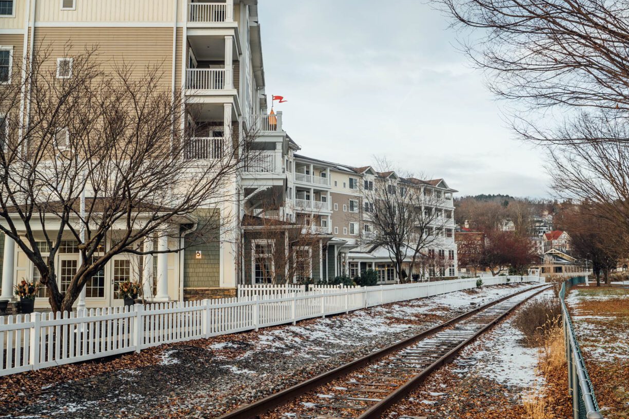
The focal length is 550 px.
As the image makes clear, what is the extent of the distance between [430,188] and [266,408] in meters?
37.3

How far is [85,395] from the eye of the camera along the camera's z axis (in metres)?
8.04

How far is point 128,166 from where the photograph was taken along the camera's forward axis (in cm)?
1243

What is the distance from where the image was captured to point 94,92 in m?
13.8

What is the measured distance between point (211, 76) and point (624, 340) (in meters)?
17.4

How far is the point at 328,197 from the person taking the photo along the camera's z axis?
179 ft

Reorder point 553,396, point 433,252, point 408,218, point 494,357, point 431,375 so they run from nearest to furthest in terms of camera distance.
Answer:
point 553,396 → point 431,375 → point 494,357 → point 408,218 → point 433,252

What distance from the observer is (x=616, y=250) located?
1343 inches

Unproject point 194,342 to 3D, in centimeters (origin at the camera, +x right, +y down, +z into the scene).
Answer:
(-270, 300, 1251)

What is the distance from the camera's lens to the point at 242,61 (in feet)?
83.7

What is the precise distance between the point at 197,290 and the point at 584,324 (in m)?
13.8

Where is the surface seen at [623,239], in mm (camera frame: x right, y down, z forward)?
(16506, 1620, 29189)

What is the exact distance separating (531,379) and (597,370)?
1.34m

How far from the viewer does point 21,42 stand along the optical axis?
22.8 metres

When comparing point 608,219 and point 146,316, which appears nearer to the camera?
point 146,316

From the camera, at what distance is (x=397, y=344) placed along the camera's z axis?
13.6m

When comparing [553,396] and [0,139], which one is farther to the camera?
[0,139]

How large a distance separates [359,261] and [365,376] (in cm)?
4299

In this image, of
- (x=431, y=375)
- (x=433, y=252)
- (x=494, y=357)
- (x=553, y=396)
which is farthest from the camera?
(x=433, y=252)

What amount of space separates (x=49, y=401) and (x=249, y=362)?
4.39 m

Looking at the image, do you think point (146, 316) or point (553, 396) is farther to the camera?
point (146, 316)

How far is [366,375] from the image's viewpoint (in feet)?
33.4

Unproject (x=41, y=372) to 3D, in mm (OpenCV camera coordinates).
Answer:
(-4365, 2609, 8970)
